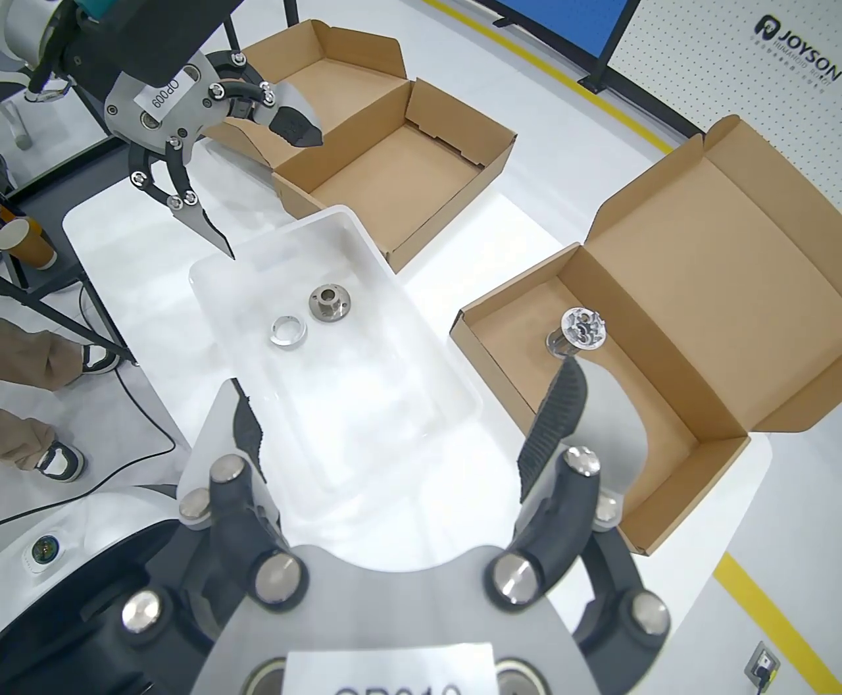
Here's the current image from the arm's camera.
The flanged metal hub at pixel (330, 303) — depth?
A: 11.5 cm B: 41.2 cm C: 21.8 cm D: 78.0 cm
B: 41.2 cm
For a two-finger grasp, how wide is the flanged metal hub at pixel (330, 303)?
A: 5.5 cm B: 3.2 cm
A: 5.5 cm
